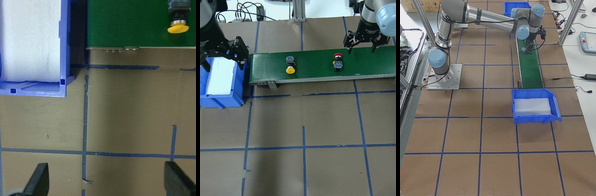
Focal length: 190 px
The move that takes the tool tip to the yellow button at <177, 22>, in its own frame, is 15.6 cm to the right, 18.1 cm up and 23.1 cm forward.
